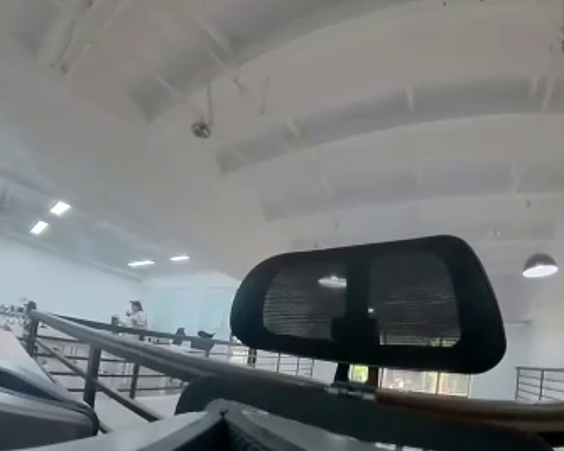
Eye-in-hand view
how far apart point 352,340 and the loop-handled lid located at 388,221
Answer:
I can't answer that: there isn't a loop-handled lid in the photo.
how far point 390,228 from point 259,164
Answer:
8.8 feet
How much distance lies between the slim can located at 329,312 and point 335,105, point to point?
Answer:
This photo doesn't show any slim can.
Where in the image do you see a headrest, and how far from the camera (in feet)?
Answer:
368,304, 1.1 feet
